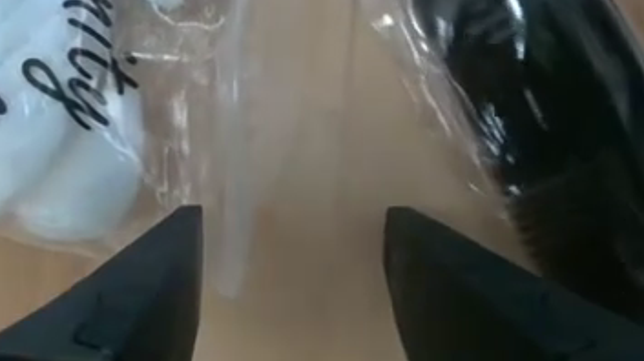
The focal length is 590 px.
Is the black comb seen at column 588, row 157 located on the left relative to the gripper in this image? (yes/no)

No

camera image wise should i go up or down to be aiming at the black comb
Answer in a sentence.

In image space, the end effector points at the black comb after moving up.

